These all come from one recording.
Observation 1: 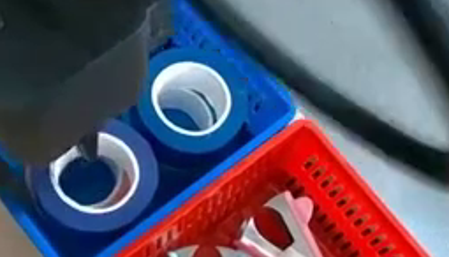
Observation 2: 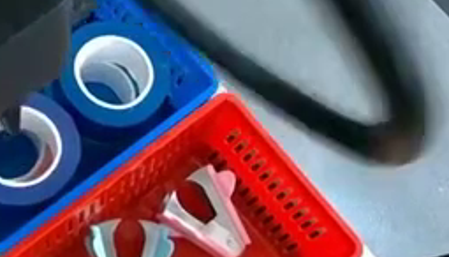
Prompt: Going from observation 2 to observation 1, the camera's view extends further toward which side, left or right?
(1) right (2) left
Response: (2) left

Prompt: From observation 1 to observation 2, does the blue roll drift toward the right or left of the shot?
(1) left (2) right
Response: (1) left

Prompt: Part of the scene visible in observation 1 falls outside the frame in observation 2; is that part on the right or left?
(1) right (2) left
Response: (2) left

